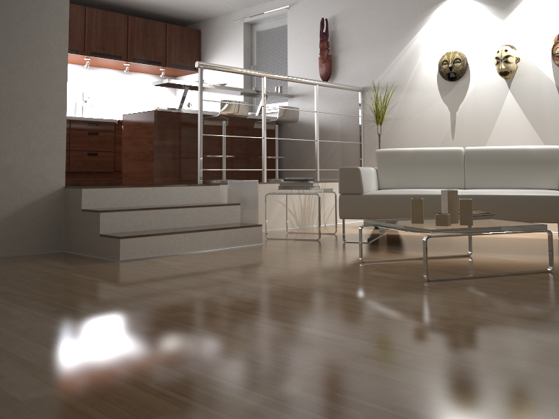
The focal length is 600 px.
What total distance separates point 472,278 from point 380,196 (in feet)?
4.75

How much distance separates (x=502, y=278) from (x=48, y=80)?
3.17 m

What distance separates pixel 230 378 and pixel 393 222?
203 centimetres

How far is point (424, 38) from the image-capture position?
20.0 ft

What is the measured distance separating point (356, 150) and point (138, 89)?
3.69 m

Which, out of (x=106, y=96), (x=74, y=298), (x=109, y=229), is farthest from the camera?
(x=106, y=96)

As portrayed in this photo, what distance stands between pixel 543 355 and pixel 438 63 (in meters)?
4.64

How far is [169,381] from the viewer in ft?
5.32

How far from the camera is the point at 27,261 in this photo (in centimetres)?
380

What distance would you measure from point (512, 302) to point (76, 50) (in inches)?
252

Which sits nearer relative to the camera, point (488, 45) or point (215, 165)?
point (488, 45)

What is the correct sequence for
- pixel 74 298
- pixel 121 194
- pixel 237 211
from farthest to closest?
pixel 237 211 → pixel 121 194 → pixel 74 298

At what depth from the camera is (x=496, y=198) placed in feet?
13.8

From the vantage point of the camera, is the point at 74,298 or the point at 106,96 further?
the point at 106,96

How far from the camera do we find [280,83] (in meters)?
7.79

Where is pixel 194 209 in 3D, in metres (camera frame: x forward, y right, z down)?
(4.46, -0.63, -0.01)

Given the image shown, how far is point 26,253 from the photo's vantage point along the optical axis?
4.11m

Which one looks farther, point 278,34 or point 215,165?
point 278,34

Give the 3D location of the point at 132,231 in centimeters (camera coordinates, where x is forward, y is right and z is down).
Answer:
(411, -98, 14)

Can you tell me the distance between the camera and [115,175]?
7883mm

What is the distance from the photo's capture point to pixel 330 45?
275 inches

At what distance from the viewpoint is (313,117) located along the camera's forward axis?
724 cm

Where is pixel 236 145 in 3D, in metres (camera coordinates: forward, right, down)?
(7.07, -0.51, -0.76)
